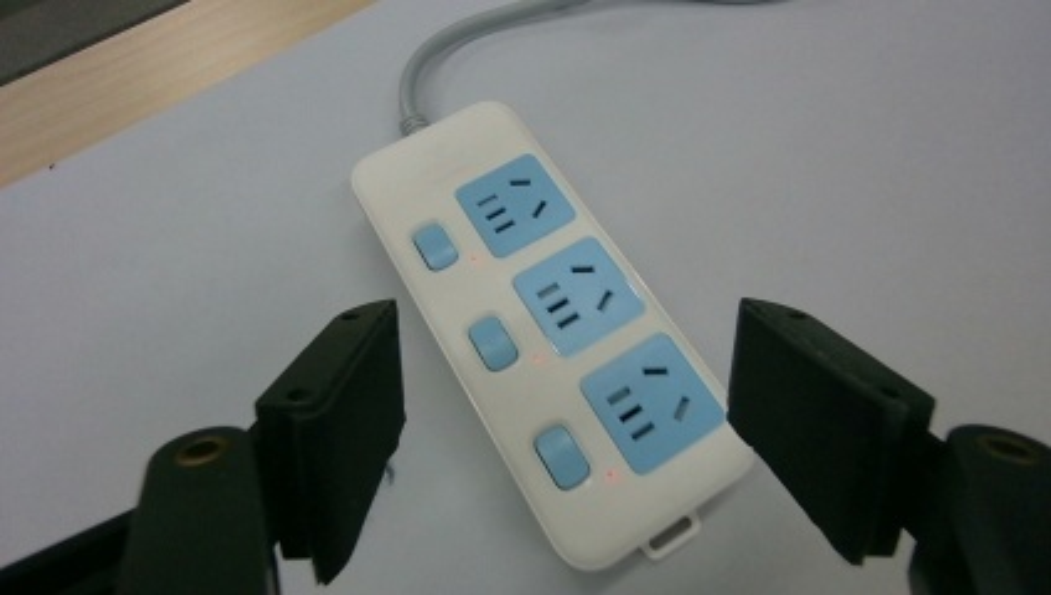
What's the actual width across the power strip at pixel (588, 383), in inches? I'd estimate 2.7 inches.
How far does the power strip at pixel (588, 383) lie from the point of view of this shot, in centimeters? The power strip at pixel (588, 383) sits about 17.1 centimeters away.
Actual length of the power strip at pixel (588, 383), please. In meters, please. It measures roughly 0.176 meters.
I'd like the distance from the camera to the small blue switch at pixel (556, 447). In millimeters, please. It's roughly 164 millimeters from the lens.
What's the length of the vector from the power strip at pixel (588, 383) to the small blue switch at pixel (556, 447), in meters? Somewhere around 0.023 meters.
